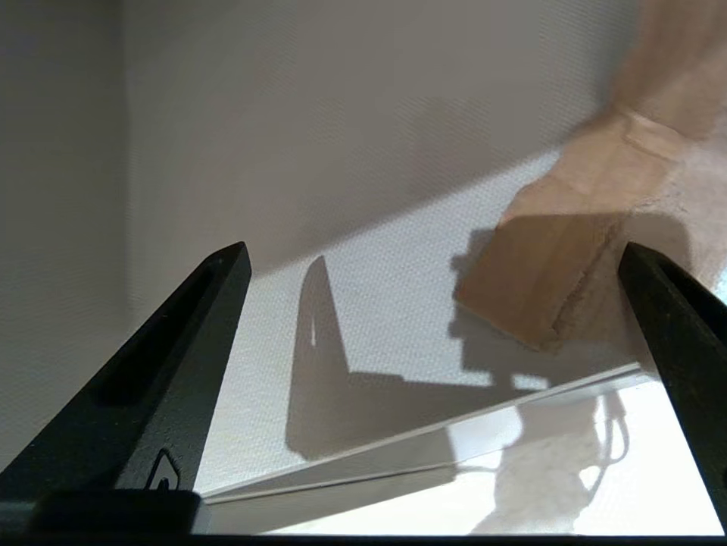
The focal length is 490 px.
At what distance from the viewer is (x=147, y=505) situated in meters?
0.063

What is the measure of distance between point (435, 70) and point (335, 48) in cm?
5.0

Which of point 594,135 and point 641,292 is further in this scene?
point 594,135

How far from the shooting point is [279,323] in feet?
0.617

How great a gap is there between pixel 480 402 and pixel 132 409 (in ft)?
0.348

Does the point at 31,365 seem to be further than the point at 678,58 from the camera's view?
Yes

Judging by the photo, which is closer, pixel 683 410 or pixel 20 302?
pixel 683 410

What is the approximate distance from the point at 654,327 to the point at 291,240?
0.132m

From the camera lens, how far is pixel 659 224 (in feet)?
0.465

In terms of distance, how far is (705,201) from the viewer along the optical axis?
0.140m

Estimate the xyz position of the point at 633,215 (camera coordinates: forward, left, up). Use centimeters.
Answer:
(14.4, -8.1, 1.7)

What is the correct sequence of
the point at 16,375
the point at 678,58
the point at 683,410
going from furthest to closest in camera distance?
the point at 16,375 > the point at 678,58 > the point at 683,410

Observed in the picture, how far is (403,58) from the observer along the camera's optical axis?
0.203m

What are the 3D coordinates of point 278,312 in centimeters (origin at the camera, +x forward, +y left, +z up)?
(19.0, 3.2, -1.5)

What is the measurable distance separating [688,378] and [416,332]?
0.088 metres

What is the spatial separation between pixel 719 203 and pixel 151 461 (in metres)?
0.158

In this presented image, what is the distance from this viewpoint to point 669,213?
142 millimetres

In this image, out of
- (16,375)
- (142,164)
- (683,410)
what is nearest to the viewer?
(683,410)

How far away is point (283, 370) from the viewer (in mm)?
182

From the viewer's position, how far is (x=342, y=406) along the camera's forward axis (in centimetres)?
17.0

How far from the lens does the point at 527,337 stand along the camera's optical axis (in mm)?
149

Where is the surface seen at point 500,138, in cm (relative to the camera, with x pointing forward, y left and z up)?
(17.3, -4.9, 4.8)

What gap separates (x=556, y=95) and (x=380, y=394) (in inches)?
4.73
